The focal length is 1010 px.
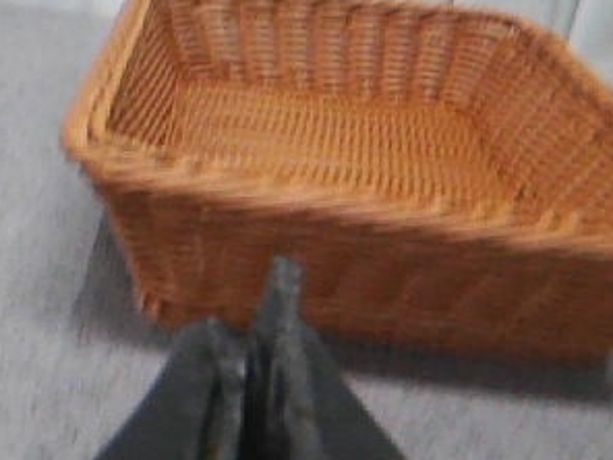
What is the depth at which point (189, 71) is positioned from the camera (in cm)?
59.3

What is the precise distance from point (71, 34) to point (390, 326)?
0.428 m

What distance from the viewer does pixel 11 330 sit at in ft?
1.100

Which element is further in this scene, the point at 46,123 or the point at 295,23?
the point at 295,23

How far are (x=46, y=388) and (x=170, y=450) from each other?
232mm

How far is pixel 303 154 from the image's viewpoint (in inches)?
20.04

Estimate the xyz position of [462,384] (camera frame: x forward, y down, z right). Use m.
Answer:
(0.355, 0.052, 0.053)

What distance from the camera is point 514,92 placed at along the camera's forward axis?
1.853 ft

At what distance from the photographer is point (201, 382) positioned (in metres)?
0.105

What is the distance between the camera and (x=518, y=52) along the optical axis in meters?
0.585

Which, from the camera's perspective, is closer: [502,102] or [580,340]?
[580,340]

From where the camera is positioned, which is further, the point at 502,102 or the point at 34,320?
the point at 502,102

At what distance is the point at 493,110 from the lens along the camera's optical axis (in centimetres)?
57.4

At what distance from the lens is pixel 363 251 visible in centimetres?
32.2

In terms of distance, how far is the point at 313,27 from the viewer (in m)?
0.605

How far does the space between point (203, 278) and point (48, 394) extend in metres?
0.063

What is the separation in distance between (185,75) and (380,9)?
12.4 cm

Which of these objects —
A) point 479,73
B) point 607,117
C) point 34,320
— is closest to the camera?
point 34,320

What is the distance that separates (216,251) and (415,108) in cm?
31.5

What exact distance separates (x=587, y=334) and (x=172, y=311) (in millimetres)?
143

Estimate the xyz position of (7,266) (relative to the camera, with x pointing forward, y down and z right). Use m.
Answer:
(0.377, 0.014, -0.112)

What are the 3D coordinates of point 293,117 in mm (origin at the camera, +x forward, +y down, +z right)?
(563, -63, -7)

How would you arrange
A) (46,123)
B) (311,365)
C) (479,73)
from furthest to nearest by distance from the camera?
(479,73) → (46,123) → (311,365)
